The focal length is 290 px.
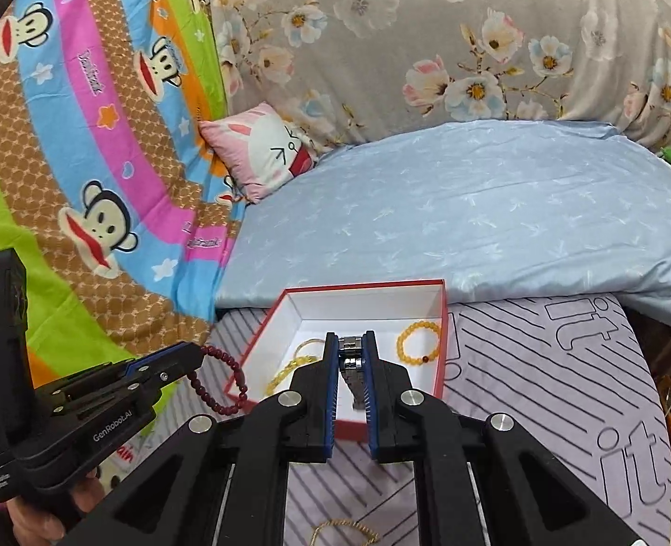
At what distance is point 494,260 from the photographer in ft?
1.174

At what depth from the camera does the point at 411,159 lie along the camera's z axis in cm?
81.0

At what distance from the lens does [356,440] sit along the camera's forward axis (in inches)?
10.22

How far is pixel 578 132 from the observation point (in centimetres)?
63.8

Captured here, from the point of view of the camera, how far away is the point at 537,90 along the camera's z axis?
2.198 ft

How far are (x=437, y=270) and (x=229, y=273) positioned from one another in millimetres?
412

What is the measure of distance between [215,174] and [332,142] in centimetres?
48.7

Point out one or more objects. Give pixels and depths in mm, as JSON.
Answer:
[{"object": "watch", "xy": [354, 368], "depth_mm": 126}]

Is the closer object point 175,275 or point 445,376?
point 445,376

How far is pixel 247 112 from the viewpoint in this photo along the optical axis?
932mm

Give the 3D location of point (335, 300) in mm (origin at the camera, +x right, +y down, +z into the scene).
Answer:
(0, 38, 401)

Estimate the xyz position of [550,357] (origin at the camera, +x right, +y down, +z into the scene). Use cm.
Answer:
(23.6, 9.6, 24.8)

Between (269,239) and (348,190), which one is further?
(348,190)

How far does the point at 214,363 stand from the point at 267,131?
2.661ft

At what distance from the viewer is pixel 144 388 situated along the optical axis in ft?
0.374

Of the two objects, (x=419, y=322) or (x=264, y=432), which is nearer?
(x=264, y=432)

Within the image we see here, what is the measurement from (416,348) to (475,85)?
0.921 m

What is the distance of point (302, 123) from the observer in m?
1.049
